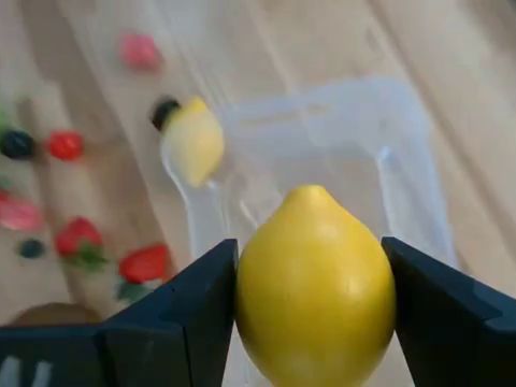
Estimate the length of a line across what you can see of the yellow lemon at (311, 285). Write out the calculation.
Actual size ≈ 3.9 cm
Edge pixels: (237, 285), (395, 285)
Apparent size = 395 − 237 = 158 px
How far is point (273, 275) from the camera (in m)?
0.08
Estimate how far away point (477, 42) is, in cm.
26.4
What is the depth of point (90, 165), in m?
0.28
